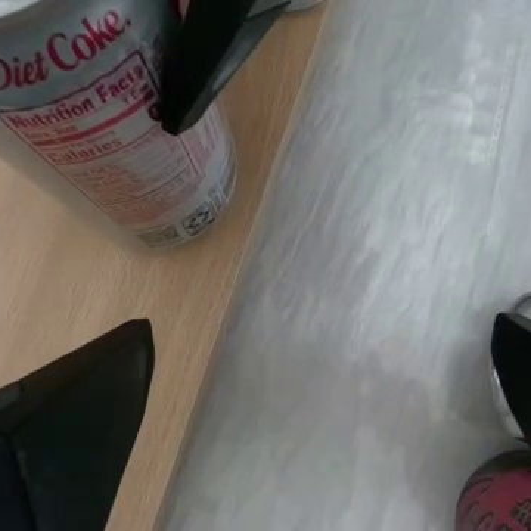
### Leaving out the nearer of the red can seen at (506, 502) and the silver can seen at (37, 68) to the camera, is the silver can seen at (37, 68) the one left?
no

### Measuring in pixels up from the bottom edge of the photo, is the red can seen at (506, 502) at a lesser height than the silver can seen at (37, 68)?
yes

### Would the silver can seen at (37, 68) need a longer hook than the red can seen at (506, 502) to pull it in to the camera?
no

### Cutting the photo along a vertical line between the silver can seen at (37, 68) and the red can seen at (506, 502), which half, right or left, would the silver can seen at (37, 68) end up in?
left

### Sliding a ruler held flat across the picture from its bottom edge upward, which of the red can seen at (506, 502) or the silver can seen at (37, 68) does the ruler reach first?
the red can

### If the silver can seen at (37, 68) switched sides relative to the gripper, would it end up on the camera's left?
no

